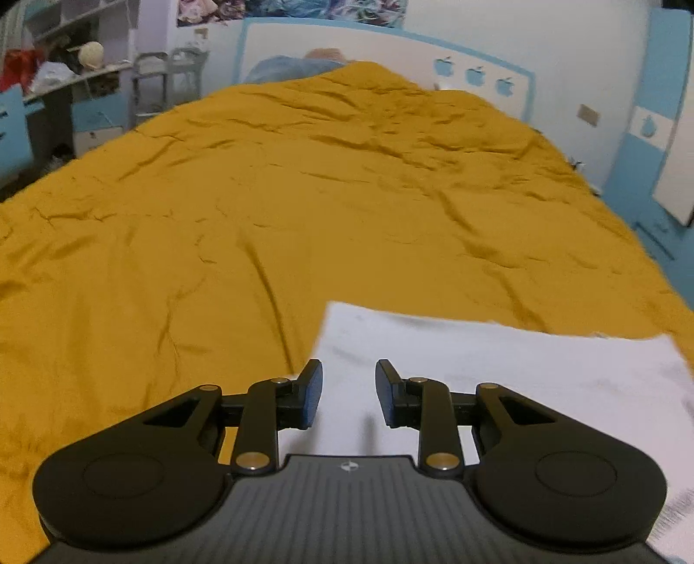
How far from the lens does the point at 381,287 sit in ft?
1.036

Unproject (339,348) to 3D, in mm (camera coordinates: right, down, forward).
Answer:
(-7, 44, 234)

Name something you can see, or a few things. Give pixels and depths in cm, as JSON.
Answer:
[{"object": "white garment", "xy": [499, 365], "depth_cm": 24.8}, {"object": "mustard-yellow bedspread", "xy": [303, 195], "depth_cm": 46.0}]

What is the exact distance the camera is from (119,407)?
0.550 ft

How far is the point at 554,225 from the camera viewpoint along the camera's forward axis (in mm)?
549

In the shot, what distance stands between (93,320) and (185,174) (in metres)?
0.347

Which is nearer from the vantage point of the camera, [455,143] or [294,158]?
[294,158]

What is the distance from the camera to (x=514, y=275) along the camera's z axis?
0.369 m

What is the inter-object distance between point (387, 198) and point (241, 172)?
0.829ft

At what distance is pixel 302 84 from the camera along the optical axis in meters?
0.962

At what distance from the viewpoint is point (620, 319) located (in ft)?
1.121

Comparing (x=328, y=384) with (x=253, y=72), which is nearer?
(x=328, y=384)

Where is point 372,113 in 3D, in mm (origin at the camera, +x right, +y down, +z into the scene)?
(81, -615, 1003)

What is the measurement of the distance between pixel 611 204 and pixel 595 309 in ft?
6.312

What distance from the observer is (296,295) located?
28.4 cm

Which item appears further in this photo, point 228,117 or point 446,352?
point 228,117

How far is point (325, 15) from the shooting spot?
1193mm

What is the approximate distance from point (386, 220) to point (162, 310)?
30.8 cm
